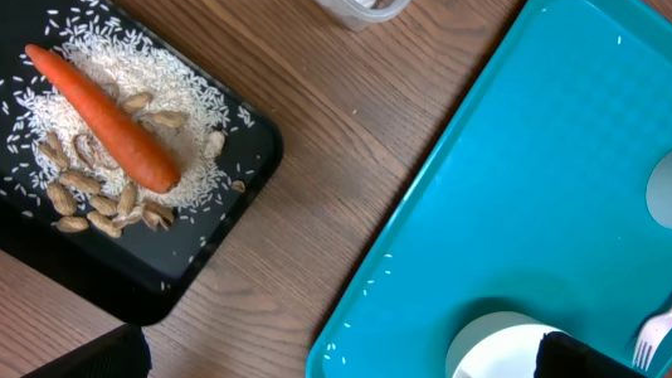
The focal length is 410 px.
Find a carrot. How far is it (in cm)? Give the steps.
Position in the image: (147, 164)
Opposite edges: (38, 47), (170, 187)
Span in the image = sqrt((170 - 38)^2 + (187 - 47)^2) = 192 px
Physical span ≈ 13.3 cm
Depth = focal length * physical span / span in the image = 410 * 13.3 / 192 = 28.4 cm
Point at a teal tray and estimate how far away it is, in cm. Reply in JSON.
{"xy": [522, 232], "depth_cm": 34.9}
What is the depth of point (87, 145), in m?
0.300
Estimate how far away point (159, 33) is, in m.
0.295
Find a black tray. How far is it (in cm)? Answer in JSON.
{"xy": [131, 272], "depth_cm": 32.9}
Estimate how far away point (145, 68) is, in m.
0.293
